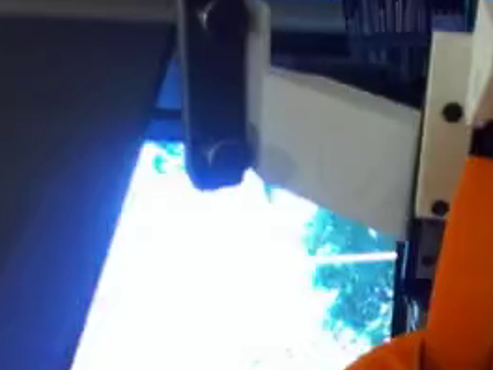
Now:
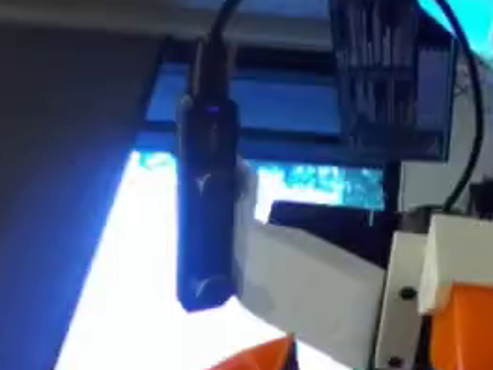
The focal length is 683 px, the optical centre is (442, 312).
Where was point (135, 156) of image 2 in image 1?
[147, 150]
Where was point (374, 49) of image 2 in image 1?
[386, 15]
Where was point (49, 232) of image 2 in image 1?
[64, 226]
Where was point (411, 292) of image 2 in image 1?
[456, 109]
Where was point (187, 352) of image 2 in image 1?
[207, 341]
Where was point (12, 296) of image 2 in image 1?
[29, 291]
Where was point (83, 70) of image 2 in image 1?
[91, 64]
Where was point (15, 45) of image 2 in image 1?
[24, 42]
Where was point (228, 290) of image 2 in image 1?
[244, 160]
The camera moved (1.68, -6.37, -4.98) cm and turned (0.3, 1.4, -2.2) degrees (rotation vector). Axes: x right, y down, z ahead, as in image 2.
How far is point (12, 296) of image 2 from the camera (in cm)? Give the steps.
In image 1: (29, 291)
Lens distortion: small
Without the rotation = (29, 291) rotated by (-0.3, -1.4, 2.2) degrees = (7, 278)
Shift in y = 278 − 296 = -18 px
Pixels from centre = 278 − 312 = -34 px
Depth = (focal length × move down − pixels from centre × move ahead) / shift = (683 × (-6.37) − (-34) × (-4.98)) / (-18) = (-4350.71 − 169.32) / (-18) = -4520.03 / (-18) = 251.1 cm
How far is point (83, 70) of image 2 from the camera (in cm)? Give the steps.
In image 1: (91, 64)
Lens distortion: small
Without the rotation = (91, 64) rotated by (-0.3, -1.4, 2.2) degrees = (80, 51)
Shift in y = 51 − 70 = -19 px
Pixels from centre = 51 − 312 = -261 px
Depth = (focal length × move down − pixels from centre × move ahead) / shift = (683 × (-6.37) − (-261) × (-4.98)) / (-19) = (-4350.71 − 1299.78) / (-19) = -5650.49 / (-19) = 297.4 cm
